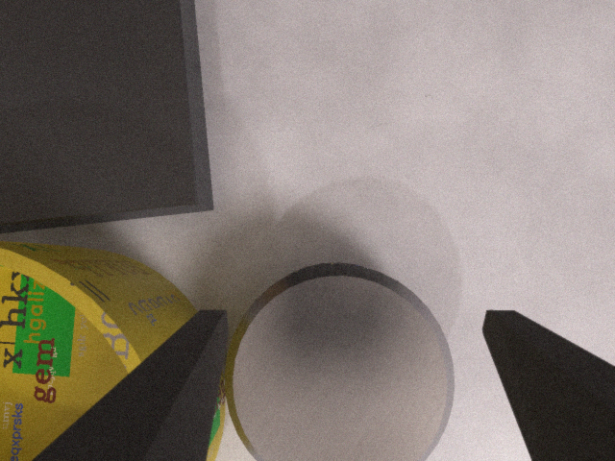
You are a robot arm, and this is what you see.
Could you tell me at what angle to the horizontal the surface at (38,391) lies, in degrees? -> ~0°
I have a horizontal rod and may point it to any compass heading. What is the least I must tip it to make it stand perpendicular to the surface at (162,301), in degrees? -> ~2°
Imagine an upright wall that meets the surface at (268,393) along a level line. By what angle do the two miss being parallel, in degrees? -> ~90°
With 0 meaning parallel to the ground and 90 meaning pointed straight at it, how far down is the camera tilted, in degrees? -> ~86°
